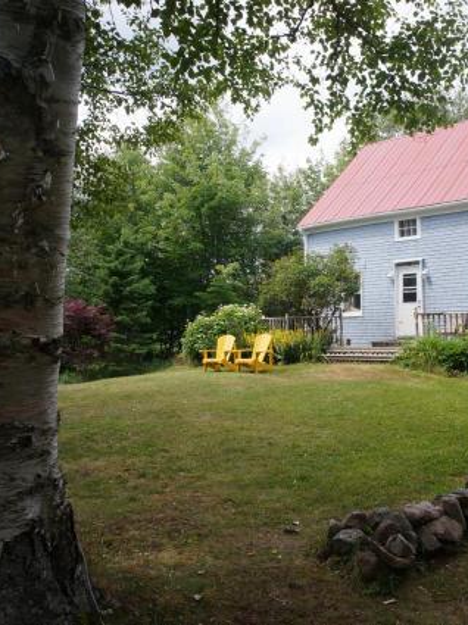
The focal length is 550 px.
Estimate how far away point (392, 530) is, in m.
3.30
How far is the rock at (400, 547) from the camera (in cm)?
320.3
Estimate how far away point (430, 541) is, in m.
3.38
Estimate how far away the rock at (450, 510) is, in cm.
369.9
